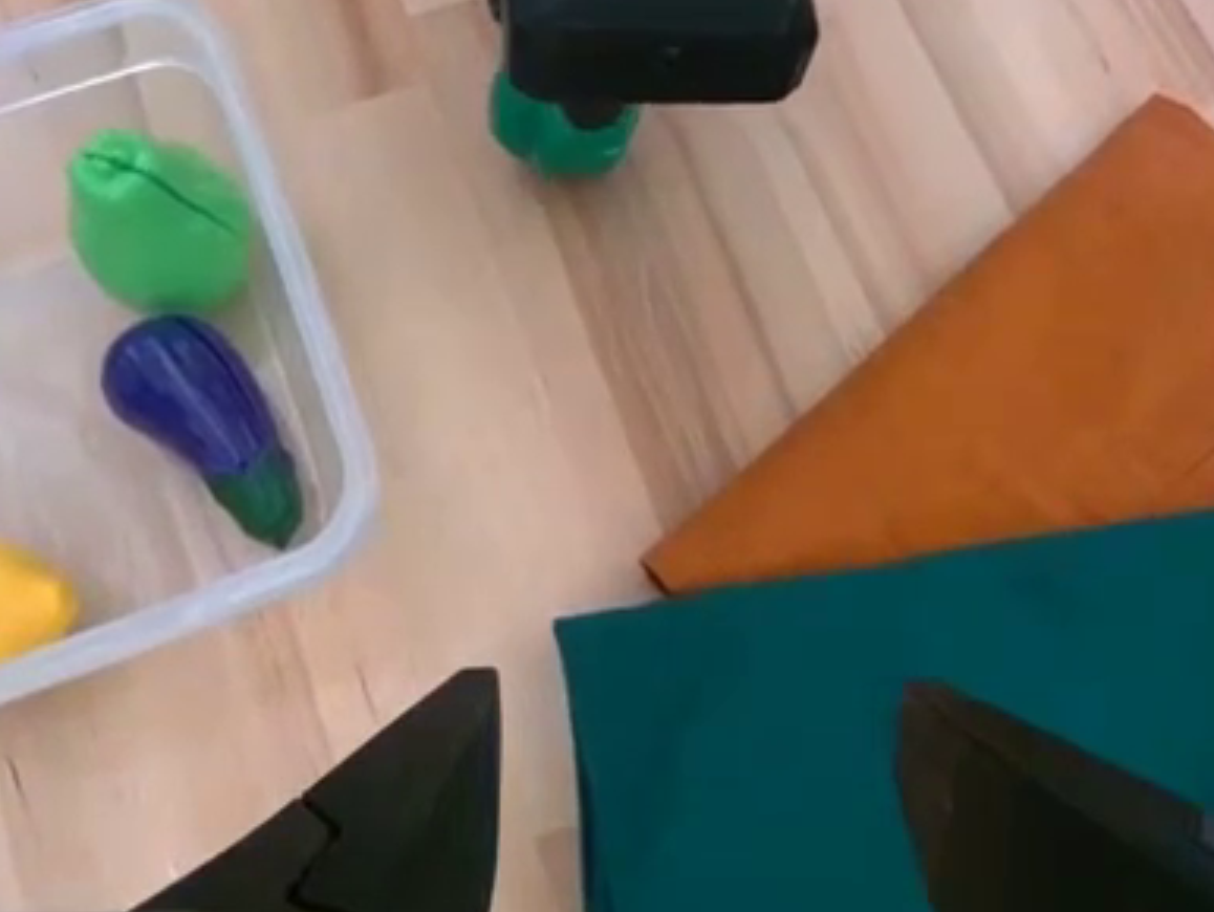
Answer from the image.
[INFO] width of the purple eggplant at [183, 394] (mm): 28
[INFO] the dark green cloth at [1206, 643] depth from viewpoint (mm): 280
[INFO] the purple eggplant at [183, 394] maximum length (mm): 63
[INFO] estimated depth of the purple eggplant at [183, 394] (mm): 277
